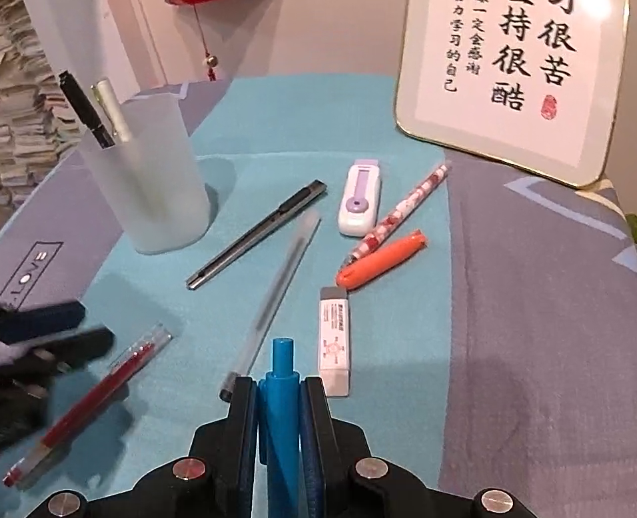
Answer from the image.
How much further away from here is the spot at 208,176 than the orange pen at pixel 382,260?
Approximately 0.101 m
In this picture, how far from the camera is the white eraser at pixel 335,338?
Approximately 0.214 m
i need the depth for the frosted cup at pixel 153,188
Approximately 0.250 m
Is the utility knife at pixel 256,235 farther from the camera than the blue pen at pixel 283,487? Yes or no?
Yes
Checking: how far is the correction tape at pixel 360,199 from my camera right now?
Approximately 0.277 m
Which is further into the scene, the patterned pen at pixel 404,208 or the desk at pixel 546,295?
The patterned pen
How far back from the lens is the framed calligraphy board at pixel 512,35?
Approximately 0.275 m
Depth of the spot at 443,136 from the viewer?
Approximately 0.338 m
